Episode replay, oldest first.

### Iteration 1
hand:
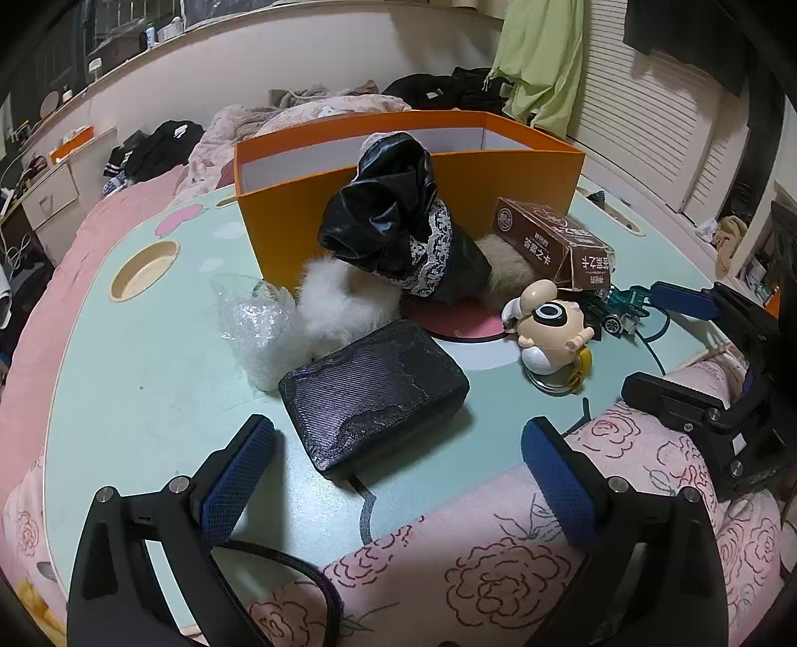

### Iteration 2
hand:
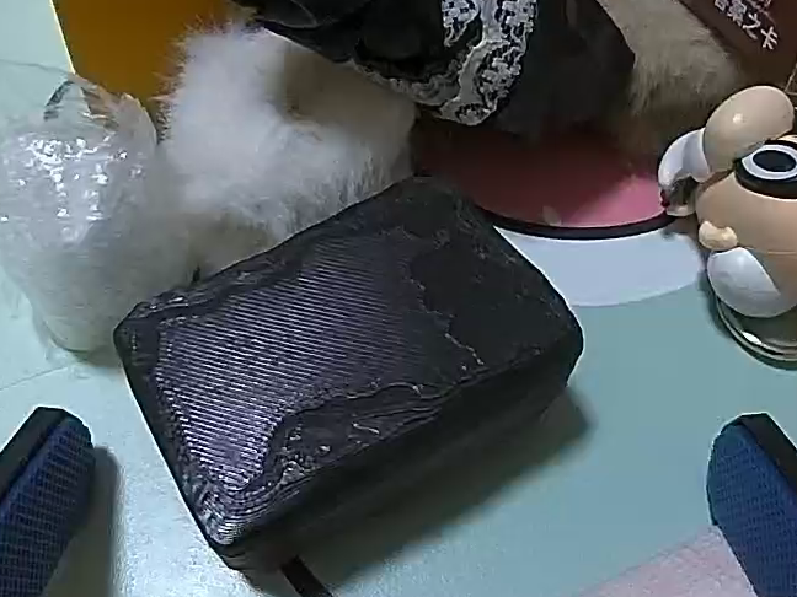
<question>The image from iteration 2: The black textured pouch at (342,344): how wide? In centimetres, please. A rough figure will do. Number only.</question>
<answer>4</answer>
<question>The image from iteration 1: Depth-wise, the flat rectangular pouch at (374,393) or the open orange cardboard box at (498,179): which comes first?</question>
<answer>flat rectangular pouch</answer>
